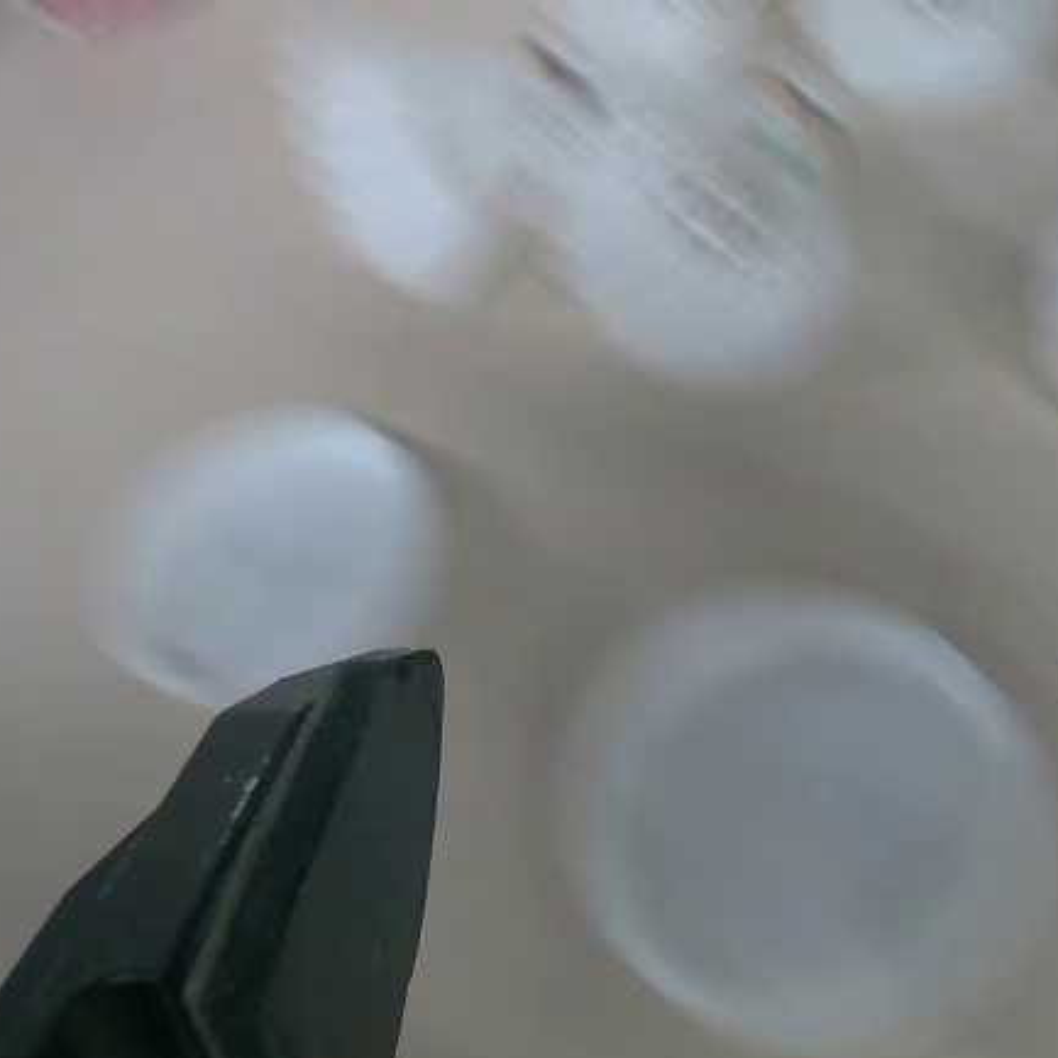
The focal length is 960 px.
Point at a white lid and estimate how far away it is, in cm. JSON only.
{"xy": [277, 550], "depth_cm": 19.4}
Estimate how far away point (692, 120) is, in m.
0.248
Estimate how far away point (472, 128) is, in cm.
26.7
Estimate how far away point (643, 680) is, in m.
0.158
